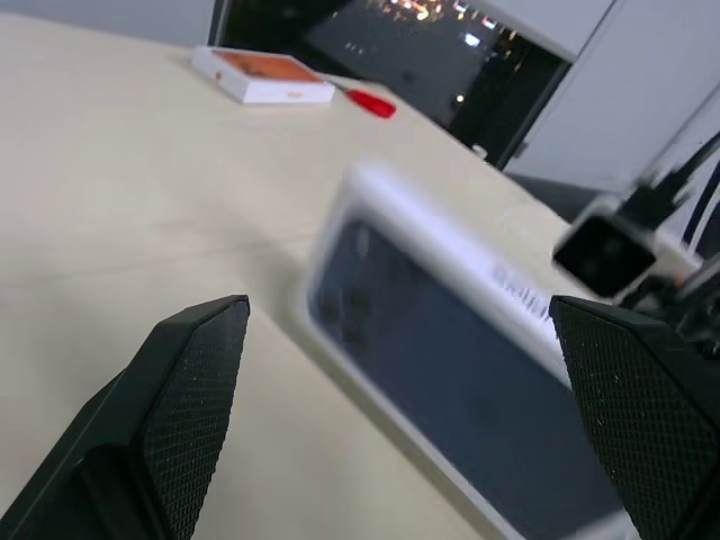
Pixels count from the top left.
> Along the optical axis, what's the offset from pixel (638,395) to pixel (398,108)? (Unit: millimetres)
764 millimeters.
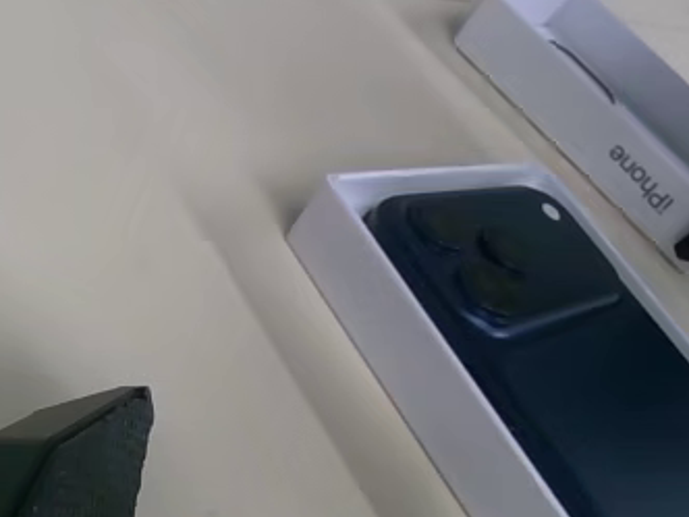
> Along the optical axis, what's the offset from pixel (387,138) to pixel (629,34)? (Unit: millimetres)
102 millimeters.
